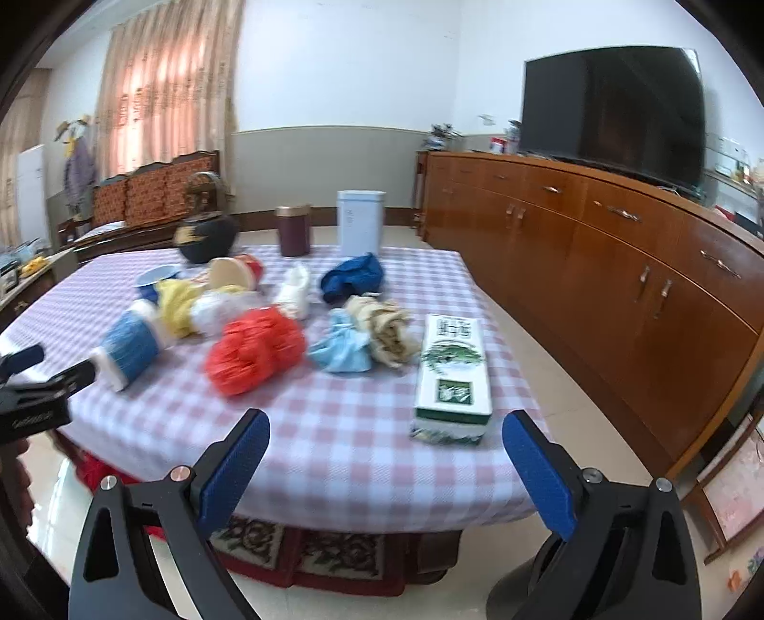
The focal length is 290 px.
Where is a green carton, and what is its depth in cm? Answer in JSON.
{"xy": [452, 370], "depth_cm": 21.7}
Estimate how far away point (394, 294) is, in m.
0.410
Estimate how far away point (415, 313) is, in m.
0.367
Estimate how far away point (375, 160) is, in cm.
235.4
